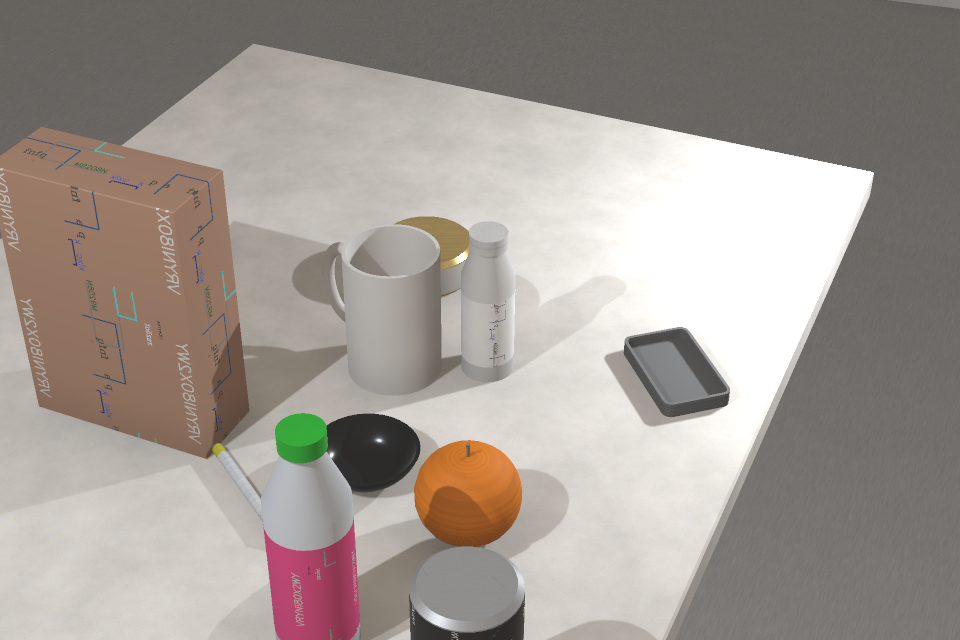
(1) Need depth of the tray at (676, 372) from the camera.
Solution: 47.0 inches
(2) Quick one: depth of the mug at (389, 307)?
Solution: 44.3 inches
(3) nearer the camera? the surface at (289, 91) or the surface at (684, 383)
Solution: the surface at (684, 383)
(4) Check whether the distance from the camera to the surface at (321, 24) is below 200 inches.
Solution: yes
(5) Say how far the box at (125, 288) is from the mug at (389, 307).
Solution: 7.8 inches
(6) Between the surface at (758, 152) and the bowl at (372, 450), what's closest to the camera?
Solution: the bowl at (372, 450)
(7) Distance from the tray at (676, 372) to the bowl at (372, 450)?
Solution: 10.1 inches
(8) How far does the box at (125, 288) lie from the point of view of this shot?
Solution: 41.1 inches
